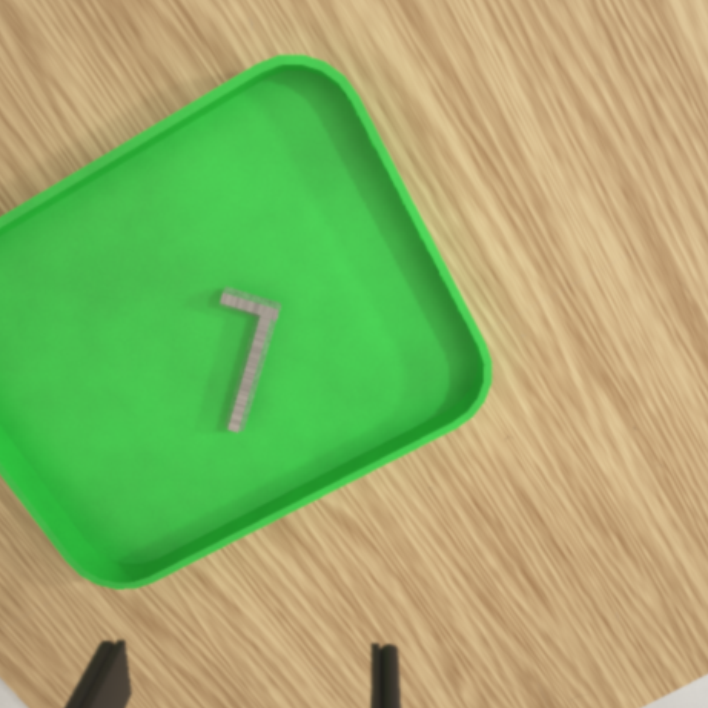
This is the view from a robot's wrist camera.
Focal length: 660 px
Operator: Which is nearest the camera out of the tray at (151, 354) and the spot at (481, 691)?
Robot: tray at (151, 354)
Operator: How far is the hex key at (252, 354) from me, looking through this camera? (Unit: millimetres) Leave out the unit.
Robot: 231
Operator: What distance is the spot at (372, 639) from the camera at? (Unit: millimetres) Leave out the unit.
Robot: 273
